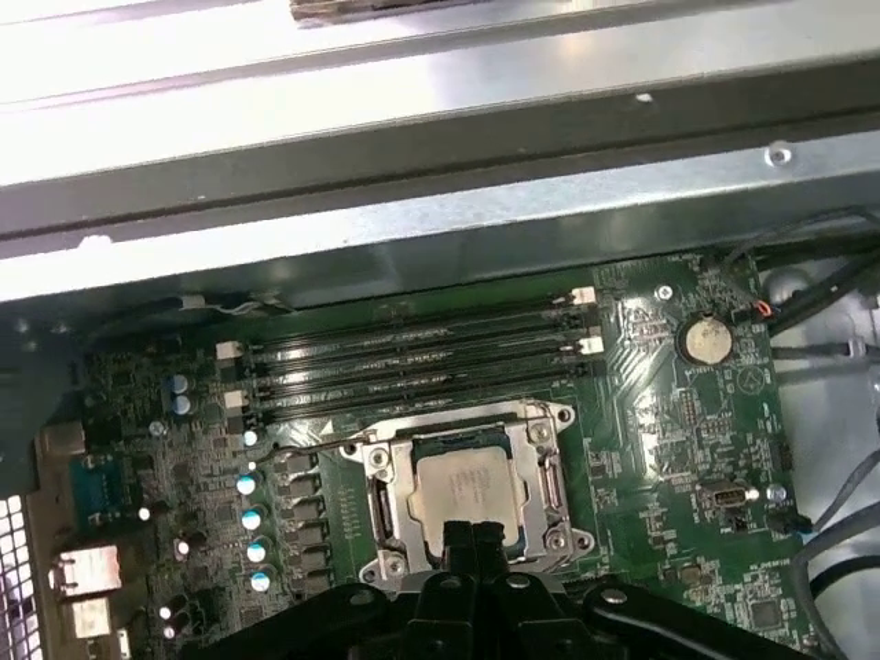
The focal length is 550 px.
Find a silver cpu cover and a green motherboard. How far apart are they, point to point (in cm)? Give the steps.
Silver cpu cover: at (477, 464), depth ≈ 22.9 cm
Green motherboard: at (222, 426), depth ≈ 23.7 cm
Offset across the image ≈ 11.2 cm
Depth offset = 23.7 - 22.9 = 0.8 cm
Distance = sqrt(offset across the image^2 + depth offset^2) = sqrt(11.2^2 + 0.8^2) = 11.2 cm
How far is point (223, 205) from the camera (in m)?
0.090
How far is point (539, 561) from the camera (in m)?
0.231
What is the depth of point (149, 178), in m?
0.089
